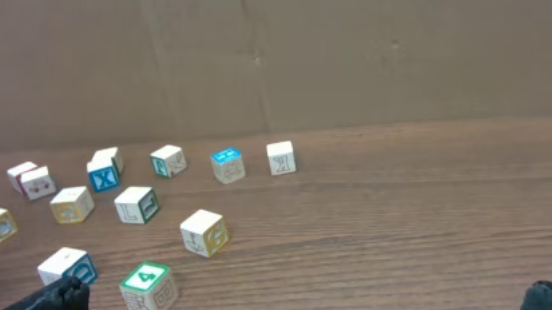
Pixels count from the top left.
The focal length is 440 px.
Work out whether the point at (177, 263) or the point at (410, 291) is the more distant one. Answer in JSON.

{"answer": "point at (177, 263)"}

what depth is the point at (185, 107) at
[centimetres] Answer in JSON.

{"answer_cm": 67.1}

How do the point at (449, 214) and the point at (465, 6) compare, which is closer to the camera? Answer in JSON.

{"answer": "point at (449, 214)"}

